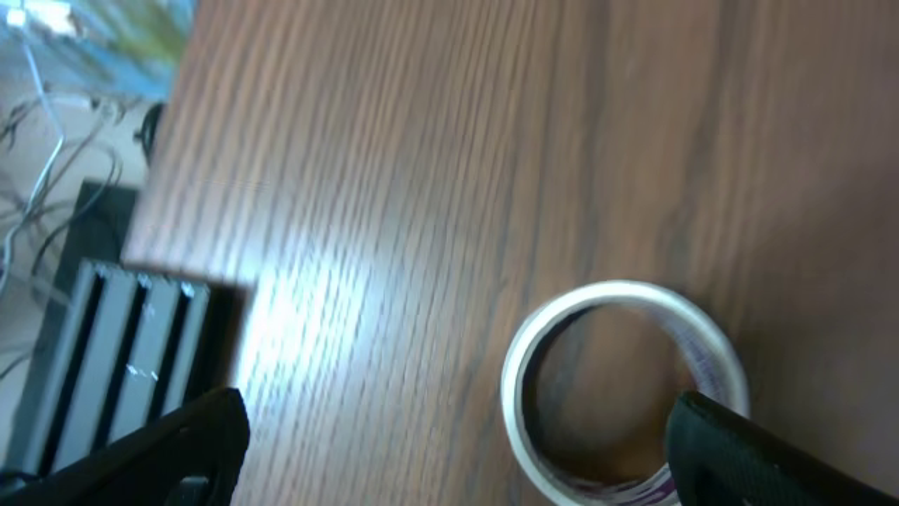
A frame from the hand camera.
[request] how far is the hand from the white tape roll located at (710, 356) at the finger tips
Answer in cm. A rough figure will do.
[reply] 13
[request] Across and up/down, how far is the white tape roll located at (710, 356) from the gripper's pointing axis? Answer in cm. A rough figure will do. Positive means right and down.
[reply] 10, 4
